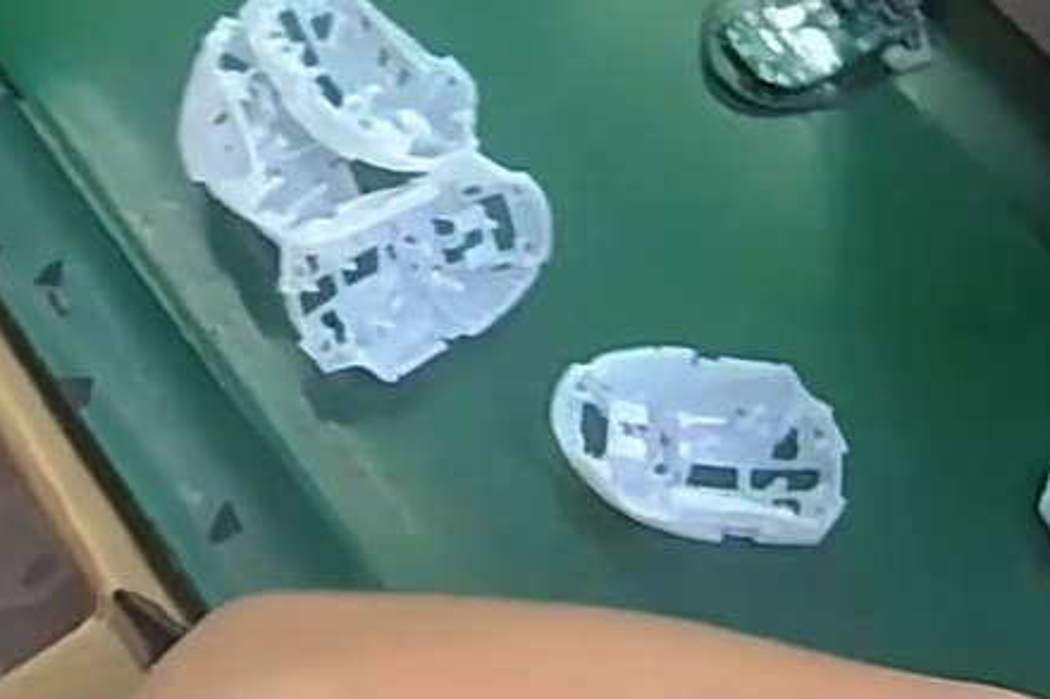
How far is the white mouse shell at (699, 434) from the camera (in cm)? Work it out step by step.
Endpoints: (552, 436), (848, 448)
True span ≈ 11.4 cm
Span in the image = √((848 - 552)² + (448 - 436)²) = 296 px
Focal length ≈ 1360 px
Depth = focal length × true span / span in the image = 1360 × 11.4 / 296 = 52.4 cm
